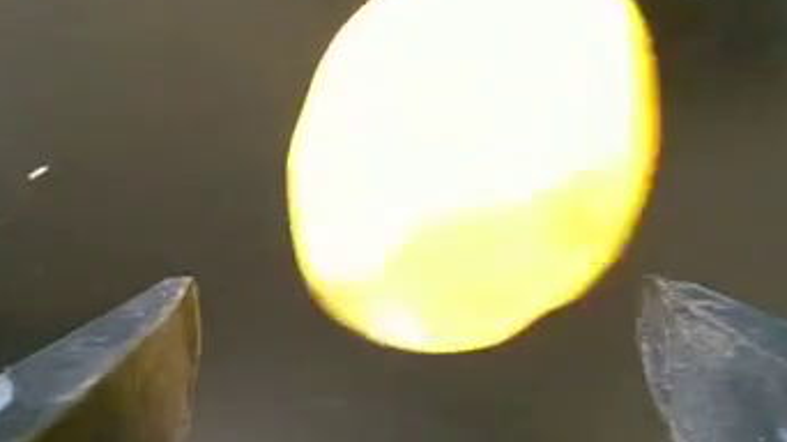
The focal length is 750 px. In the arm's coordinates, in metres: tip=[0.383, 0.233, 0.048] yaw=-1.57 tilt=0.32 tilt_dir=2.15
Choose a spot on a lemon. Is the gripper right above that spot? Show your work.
Lemon: at (475, 139)
Where the gripper would land: (447, 261)
Gap right in the image ≈ 0.002 m
Gap up in the image ≈ 0.019 m
Image right, in the arm's axes = (cos(yaw), sin(yaw)) = (cos(-1.57), sin(-1.57)) = (0.001, -1.000)
Image up, in the arm's axes = (-sin(yaw), cos(yaw)) = (1.000, 0.001)
Move = gap right × image right + gap up × image up = 0.002 × (0.001, -1.000) + 0.019 × (1.000, 0.001) = (0.019, -0.002) m
Goal = tip + move = (0.383, 0.233) + (0.019, -0.002) = (0.402, 0.231) m
Length of the move = √(0.019² + (-0.002)²) = 0.019 m
Lined up (within 0.02 m)? 0.019 < 0.02, so yes
